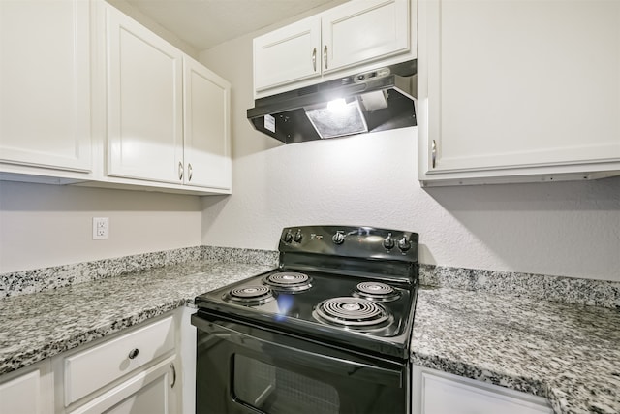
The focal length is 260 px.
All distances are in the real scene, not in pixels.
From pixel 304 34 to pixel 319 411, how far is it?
1525 millimetres

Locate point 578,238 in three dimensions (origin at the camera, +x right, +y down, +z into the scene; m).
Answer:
(1.09, 0.13, 1.05)

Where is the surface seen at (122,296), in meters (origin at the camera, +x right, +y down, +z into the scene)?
(-0.79, 0.38, 1.09)

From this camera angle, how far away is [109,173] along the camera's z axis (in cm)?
113

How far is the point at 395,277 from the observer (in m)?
1.26

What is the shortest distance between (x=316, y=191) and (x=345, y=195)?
0.62 feet

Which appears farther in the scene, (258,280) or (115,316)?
(258,280)

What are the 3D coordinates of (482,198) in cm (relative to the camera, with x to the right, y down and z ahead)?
(81, -4, 121)

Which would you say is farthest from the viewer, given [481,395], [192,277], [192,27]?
[192,27]

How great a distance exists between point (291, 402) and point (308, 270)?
27.8 inches

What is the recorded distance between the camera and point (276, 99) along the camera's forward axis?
1270 mm

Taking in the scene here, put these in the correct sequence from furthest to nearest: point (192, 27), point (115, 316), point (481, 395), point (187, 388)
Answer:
1. point (192, 27)
2. point (187, 388)
3. point (115, 316)
4. point (481, 395)

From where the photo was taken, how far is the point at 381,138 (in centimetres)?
141

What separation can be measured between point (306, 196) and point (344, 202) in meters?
0.25

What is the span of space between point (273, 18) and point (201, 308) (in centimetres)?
176

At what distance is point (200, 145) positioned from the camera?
158 cm

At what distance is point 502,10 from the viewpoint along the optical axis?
0.87 meters

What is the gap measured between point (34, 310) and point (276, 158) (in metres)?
1.30

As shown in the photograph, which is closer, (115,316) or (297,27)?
(115,316)

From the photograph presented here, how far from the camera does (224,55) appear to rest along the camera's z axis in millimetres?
1906

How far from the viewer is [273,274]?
139 cm

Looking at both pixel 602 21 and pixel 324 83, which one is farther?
pixel 324 83

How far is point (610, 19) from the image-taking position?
0.75 metres
